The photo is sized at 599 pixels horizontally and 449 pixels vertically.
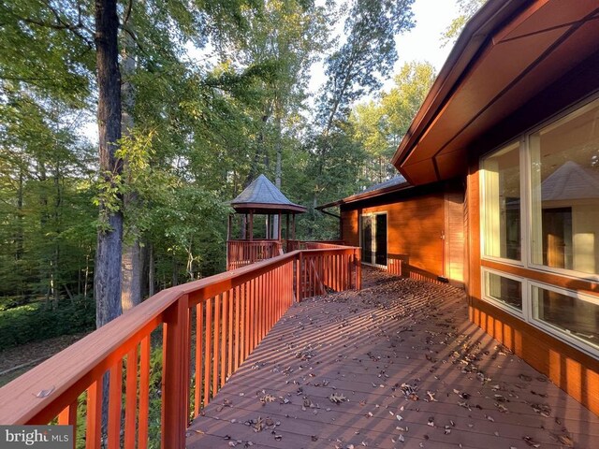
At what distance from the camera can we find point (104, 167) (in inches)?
192

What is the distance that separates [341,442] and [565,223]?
9.03 ft

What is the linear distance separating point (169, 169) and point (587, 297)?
32.0 feet

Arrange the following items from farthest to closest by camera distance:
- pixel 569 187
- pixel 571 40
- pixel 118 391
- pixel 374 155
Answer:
pixel 374 155 > pixel 569 187 > pixel 571 40 > pixel 118 391

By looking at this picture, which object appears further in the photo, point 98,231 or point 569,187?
point 98,231

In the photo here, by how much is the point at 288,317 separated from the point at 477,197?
11.1 ft

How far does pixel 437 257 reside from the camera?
21.7ft

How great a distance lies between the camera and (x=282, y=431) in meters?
1.81

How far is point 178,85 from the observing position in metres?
5.70

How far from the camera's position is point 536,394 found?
86.1 inches

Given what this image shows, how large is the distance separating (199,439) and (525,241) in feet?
11.3

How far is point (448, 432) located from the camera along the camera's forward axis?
1787 millimetres

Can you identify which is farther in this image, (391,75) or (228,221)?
(391,75)

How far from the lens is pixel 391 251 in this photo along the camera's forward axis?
838 centimetres

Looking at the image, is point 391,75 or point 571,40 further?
point 391,75

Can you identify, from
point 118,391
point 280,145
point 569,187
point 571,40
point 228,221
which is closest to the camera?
point 118,391

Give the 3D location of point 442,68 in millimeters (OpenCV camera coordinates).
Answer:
(1142, -1246, 2117)

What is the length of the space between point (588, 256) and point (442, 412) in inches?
70.0

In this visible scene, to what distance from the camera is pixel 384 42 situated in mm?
14562

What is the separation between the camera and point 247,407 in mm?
2053

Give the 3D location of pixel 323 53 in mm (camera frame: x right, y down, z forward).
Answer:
(1459, -10445, 16188)

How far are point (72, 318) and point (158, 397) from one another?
445 inches

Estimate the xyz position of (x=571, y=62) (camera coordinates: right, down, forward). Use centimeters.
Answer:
(212, -127, 207)
